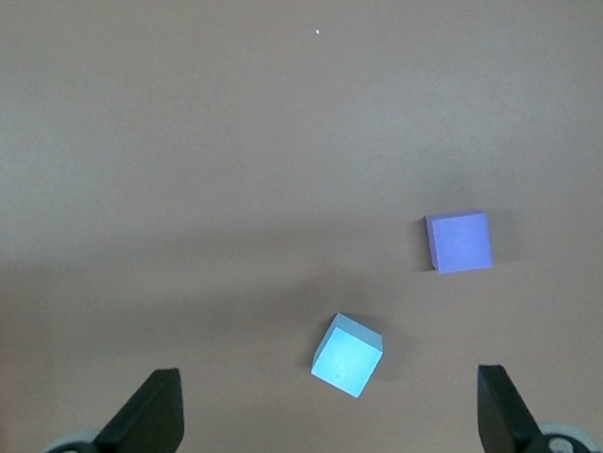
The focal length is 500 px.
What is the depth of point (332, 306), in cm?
60.8
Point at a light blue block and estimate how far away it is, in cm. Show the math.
Position in the image: (350, 352)
Edges: (332, 385), (364, 325)
Size in pixels = sqrt((364 - 332)^2 + (385 - 325)^2) = 68 px
Physical size ≈ 7.4 cm
Depth = focal length * physical size / size in pixels = 500 * 7.4 / 68 = 54.4 cm
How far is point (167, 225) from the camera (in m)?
0.602
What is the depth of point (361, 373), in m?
0.553
